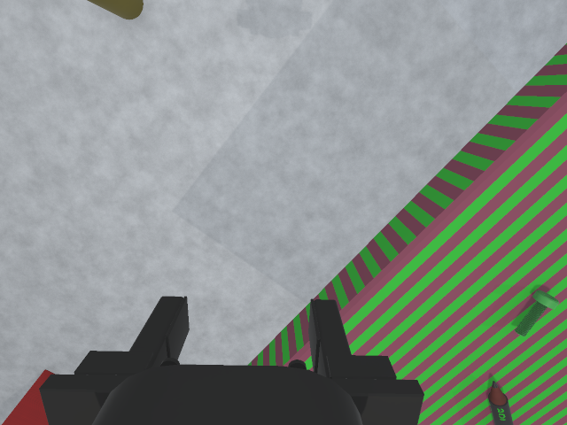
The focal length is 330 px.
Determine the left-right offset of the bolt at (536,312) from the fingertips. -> Right by 13.5 centimeters.
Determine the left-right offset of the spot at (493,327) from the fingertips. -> Right by 12.1 centimeters.
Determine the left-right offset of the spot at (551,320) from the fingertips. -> Right by 15.1 centimeters.
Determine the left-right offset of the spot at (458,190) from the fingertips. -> Right by 9.2 centimeters.
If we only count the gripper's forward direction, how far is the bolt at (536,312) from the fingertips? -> 1.3 centimeters.
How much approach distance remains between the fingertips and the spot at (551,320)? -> 2.0 centimeters.
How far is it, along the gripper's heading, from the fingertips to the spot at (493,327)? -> 1.9 centimeters.
